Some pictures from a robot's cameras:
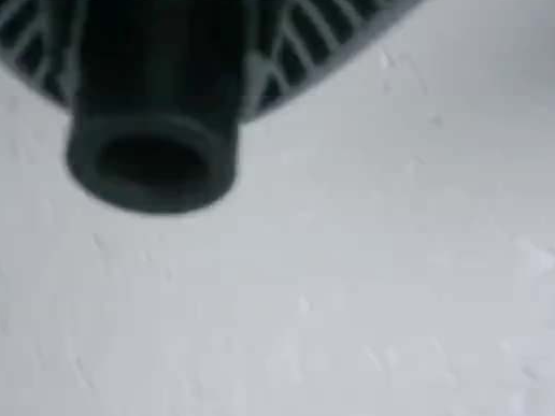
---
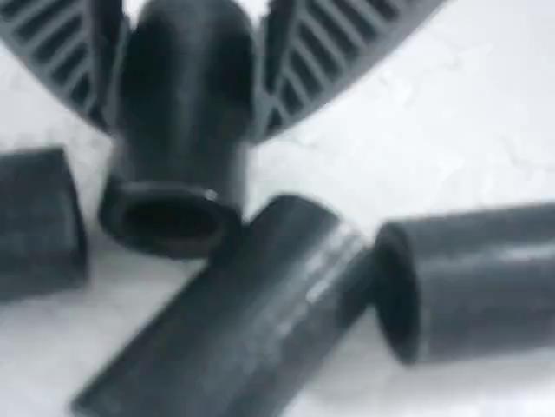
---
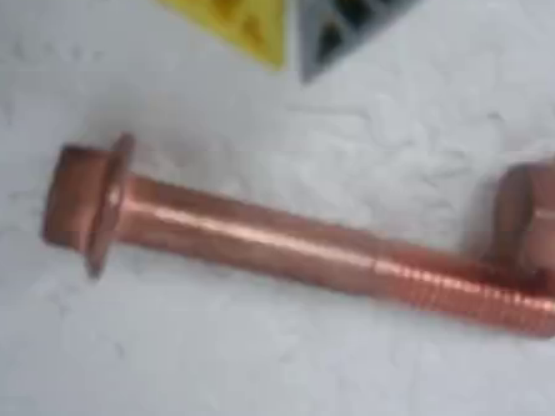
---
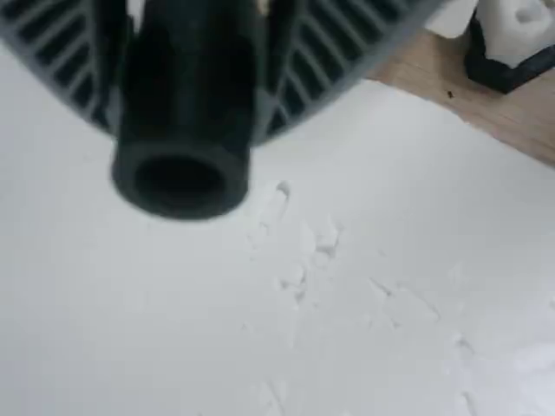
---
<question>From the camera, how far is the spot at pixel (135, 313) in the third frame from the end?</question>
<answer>About 14.8 centimeters from the camera.</answer>
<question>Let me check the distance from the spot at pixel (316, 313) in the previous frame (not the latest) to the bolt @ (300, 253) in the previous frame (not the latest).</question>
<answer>Approximately 2.6 centimeters.</answer>
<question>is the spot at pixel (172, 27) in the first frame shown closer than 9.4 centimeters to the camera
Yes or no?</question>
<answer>Yes.</answer>
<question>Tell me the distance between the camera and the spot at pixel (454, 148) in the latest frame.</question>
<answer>It's 20.2 centimeters away.</answer>
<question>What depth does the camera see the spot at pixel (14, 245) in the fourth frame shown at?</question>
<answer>About 21.5 centimeters.</answer>
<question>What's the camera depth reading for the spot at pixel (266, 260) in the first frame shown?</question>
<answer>I'd say 27.1 centimeters.</answer>
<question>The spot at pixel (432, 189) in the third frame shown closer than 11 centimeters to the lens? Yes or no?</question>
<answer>No.</answer>
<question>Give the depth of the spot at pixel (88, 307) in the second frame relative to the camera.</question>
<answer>Approximately 14.9 centimeters.</answer>
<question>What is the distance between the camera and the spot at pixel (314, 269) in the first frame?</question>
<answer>It's about 27.6 centimeters away.</answer>
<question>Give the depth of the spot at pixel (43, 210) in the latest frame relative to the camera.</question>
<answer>The camera is 20.9 centimeters from the spot at pixel (43, 210) in the latest frame.</answer>
